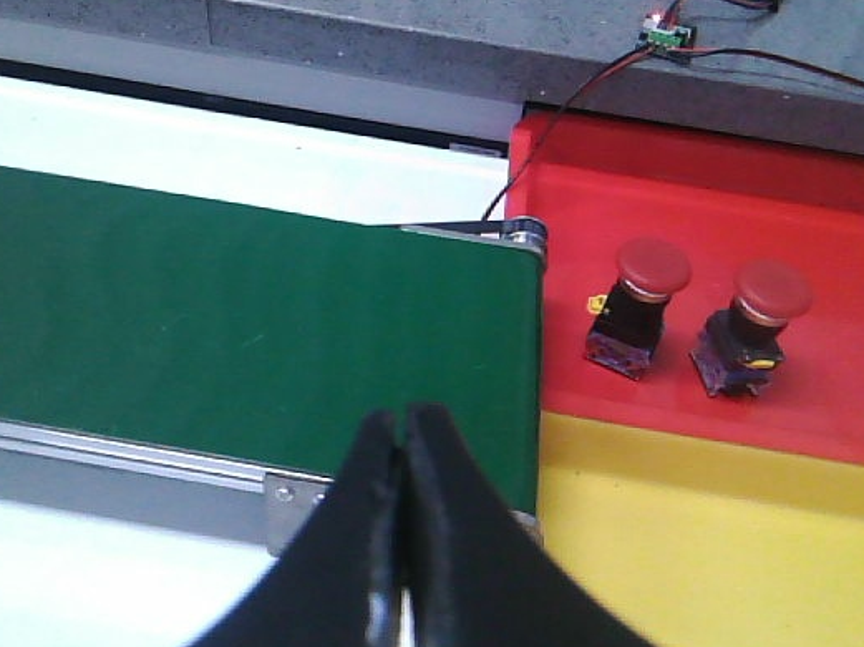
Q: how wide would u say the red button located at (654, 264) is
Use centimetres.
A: 3.7 centimetres
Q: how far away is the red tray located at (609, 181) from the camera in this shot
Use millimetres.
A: 582 millimetres
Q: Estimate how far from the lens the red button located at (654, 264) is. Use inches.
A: 16.4 inches
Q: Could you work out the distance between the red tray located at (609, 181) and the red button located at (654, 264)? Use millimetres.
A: 175 millimetres
